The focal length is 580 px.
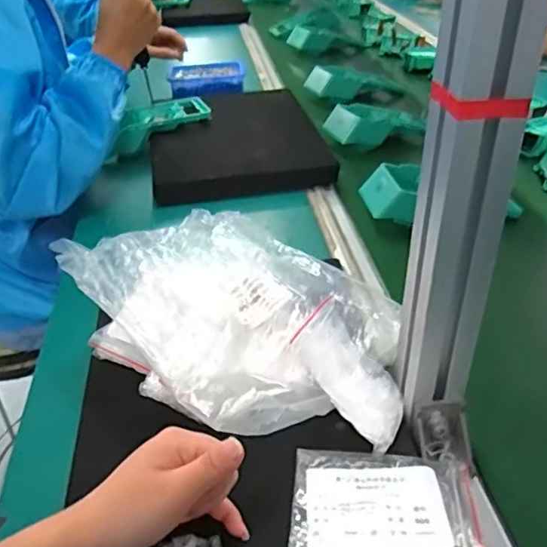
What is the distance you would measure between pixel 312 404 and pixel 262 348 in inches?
2.49

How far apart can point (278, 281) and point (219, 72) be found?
0.722m

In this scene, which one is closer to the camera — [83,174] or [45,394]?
[45,394]

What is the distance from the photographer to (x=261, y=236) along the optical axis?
1.914 feet

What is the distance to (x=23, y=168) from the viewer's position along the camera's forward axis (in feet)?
2.267

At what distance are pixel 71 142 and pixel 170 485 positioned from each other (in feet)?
1.723

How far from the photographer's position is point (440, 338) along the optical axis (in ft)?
1.306

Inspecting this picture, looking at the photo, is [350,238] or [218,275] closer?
[218,275]

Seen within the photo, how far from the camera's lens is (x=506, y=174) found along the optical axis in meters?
0.333

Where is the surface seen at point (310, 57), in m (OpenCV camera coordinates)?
(0.088, -0.516, 1.382)

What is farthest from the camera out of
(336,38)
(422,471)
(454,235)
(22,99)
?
(336,38)

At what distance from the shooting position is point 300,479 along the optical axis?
0.410 m

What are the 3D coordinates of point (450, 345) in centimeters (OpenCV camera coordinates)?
(12.1, 4.9, 40.3)

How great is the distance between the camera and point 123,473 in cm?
34.7

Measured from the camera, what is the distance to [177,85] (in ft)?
3.440

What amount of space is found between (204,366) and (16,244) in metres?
0.477

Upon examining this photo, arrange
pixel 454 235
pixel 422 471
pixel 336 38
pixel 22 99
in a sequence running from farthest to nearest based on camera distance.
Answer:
pixel 336 38
pixel 22 99
pixel 422 471
pixel 454 235

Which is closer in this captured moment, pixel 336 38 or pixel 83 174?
pixel 83 174

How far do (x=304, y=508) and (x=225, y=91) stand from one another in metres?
0.841

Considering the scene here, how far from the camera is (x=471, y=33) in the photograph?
28.7cm

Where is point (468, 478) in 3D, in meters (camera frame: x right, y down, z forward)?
(0.137, 0.144, 0.416)

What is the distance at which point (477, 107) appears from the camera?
307mm

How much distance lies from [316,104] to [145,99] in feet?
1.098
